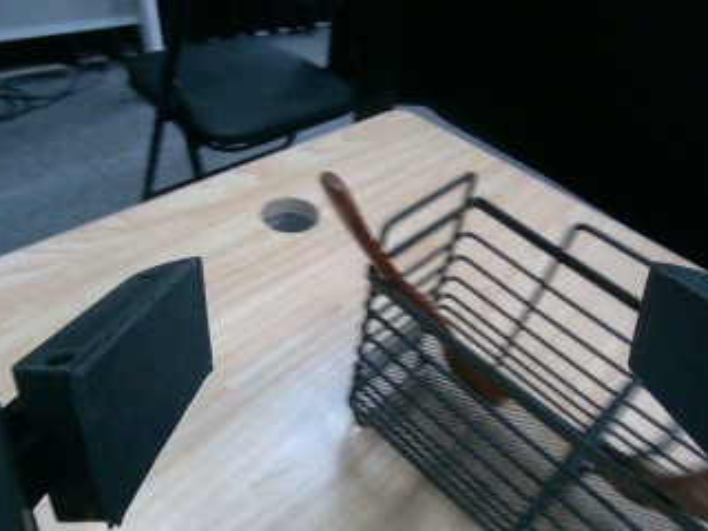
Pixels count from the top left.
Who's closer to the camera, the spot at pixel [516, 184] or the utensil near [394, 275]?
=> utensil near [394, 275]
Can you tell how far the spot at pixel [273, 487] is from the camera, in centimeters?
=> 25.3
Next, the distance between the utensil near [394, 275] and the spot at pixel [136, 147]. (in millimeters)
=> 1584
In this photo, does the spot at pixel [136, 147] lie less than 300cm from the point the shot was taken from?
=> yep
